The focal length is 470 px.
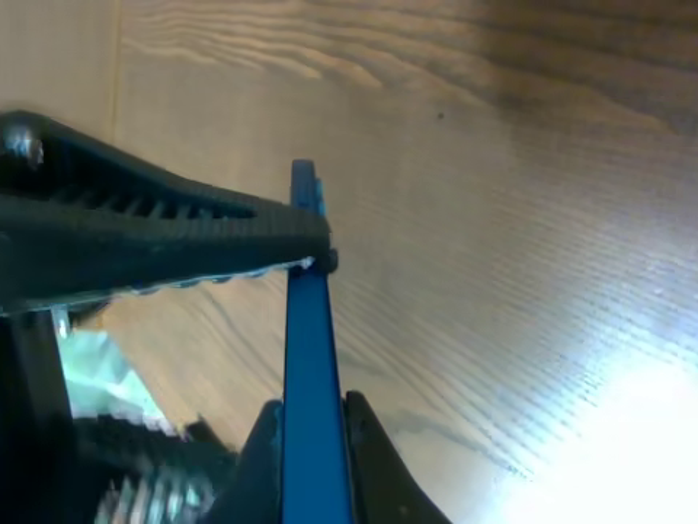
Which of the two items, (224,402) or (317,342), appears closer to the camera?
(317,342)

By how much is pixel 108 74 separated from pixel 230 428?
1.694 ft

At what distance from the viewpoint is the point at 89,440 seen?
0.136 metres

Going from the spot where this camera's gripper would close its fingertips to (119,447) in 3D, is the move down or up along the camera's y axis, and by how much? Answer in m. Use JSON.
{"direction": "down", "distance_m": 0.022}

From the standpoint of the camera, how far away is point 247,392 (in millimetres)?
453

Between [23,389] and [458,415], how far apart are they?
0.237 meters

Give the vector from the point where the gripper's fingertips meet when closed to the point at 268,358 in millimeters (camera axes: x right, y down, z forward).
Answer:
(-64, 53, 330)

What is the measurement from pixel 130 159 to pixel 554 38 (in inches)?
8.56

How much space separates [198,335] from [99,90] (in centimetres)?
39.5

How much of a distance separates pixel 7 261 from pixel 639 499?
0.264 m

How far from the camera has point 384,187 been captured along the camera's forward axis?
31.4 cm

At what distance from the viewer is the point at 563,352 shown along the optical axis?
0.243 m

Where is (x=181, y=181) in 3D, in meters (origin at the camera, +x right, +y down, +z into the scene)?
(-0.034, -0.016, 0.093)

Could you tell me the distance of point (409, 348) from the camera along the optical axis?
310mm

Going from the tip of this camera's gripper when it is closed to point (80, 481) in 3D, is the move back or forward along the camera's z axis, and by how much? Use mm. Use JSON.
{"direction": "forward", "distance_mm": 31}

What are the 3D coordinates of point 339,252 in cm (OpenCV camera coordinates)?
(-0.8, -0.7, 35.0)

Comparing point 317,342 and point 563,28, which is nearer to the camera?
point 317,342

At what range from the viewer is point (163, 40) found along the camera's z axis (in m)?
0.530

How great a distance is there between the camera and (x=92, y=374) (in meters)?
0.819

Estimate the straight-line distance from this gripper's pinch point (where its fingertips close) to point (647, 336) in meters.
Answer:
0.186

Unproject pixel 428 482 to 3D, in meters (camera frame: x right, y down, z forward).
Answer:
(0.050, 0.141, 0.308)

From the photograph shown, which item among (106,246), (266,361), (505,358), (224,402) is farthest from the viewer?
(224,402)

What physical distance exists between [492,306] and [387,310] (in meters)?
0.075

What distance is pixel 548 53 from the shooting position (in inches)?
9.30

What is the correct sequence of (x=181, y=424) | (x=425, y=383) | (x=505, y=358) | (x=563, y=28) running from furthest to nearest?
(x=181, y=424) > (x=425, y=383) > (x=505, y=358) > (x=563, y=28)

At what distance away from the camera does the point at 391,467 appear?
67 mm

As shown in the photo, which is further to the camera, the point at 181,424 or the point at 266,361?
the point at 181,424
